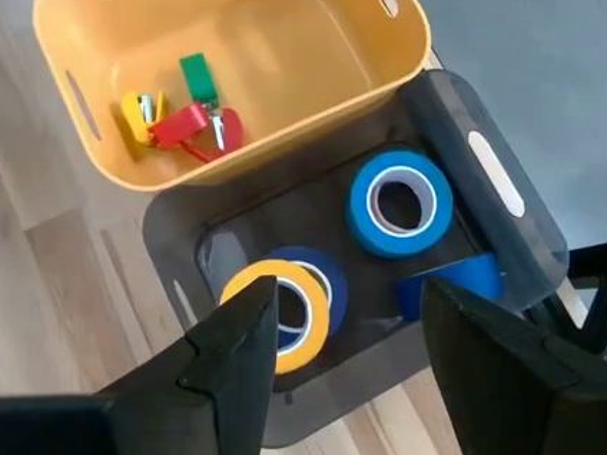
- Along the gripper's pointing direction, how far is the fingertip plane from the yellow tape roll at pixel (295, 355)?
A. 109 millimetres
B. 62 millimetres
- A
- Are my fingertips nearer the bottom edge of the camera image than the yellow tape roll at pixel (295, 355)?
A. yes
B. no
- B
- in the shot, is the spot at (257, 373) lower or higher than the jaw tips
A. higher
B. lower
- B
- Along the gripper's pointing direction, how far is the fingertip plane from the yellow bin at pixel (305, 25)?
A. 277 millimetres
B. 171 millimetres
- A
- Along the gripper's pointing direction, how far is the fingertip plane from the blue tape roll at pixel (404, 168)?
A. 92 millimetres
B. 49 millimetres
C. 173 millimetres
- C
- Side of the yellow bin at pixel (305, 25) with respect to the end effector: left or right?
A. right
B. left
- B
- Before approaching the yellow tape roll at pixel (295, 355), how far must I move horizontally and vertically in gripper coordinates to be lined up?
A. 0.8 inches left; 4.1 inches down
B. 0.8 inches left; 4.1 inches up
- A
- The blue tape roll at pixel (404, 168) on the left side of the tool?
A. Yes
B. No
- B
